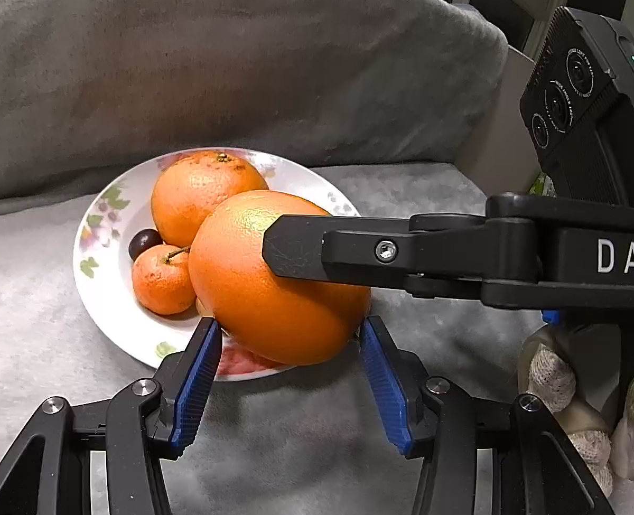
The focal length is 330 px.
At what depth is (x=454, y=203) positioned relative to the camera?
0.320 m

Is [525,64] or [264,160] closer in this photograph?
[264,160]

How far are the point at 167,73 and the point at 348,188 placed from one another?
182mm

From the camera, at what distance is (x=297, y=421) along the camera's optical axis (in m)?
0.148

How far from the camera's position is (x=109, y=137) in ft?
0.603

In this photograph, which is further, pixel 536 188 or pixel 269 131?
pixel 536 188

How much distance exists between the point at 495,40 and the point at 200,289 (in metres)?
0.384

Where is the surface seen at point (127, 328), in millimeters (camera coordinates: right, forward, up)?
(-88, 131, -35)

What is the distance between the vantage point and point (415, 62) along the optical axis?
0.257 m

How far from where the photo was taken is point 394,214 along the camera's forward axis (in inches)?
11.06

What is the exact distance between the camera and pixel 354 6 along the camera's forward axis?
0.641 feet

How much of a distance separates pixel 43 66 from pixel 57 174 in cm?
9.3

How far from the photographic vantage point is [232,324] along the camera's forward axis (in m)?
0.115

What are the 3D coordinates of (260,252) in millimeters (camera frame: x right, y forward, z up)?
(-19, 108, 2)

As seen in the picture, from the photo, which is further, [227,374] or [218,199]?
[218,199]

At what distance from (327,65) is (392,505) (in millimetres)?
296

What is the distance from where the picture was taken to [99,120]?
0.170 metres
